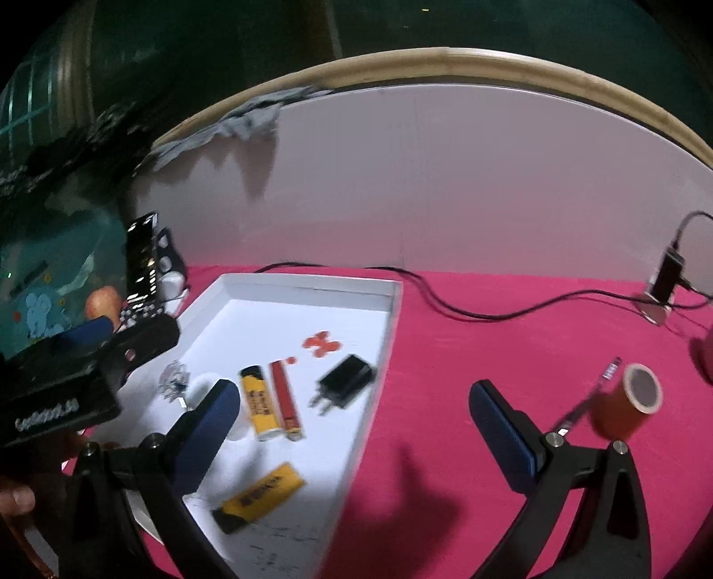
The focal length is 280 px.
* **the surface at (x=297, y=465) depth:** 0.179 meters.
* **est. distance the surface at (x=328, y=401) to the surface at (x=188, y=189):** 0.418 meters.
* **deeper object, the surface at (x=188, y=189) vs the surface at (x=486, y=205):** The surface at (x=188, y=189).
